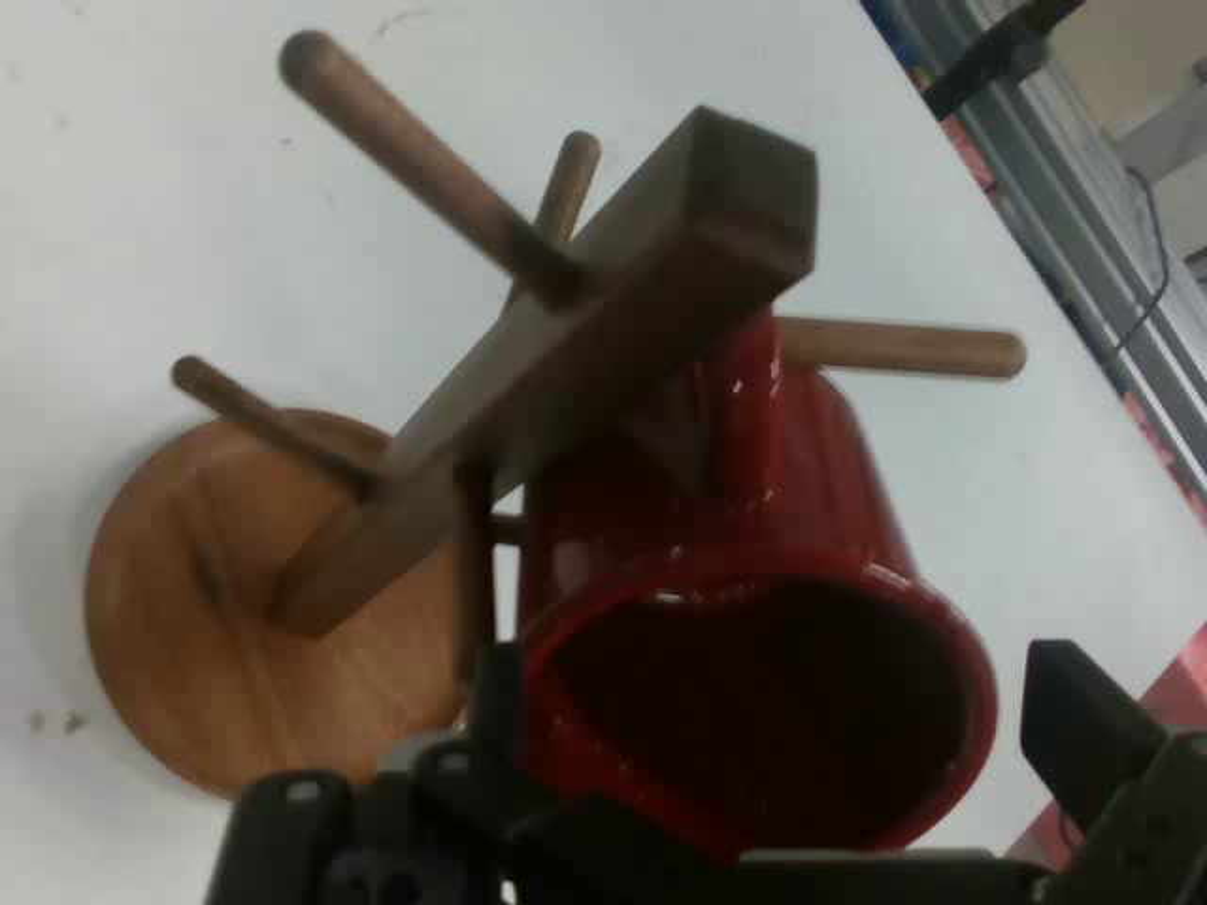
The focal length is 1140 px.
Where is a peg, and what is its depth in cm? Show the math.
Location: (906, 351)
Edges: (784, 340), (1026, 357)
Span in pixels = √((1026 - 784)² + (357 - 340)²) = 243 px
Physical span ≈ 4.3 cm
Distance from the camera = focal length · physical span / span in pixels = 1140 · 4.3 / 243 = 20.2 cm
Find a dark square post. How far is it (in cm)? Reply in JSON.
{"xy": [564, 359], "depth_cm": 20.9}
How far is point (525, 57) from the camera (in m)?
0.586
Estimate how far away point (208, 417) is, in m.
0.449
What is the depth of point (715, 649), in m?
0.306
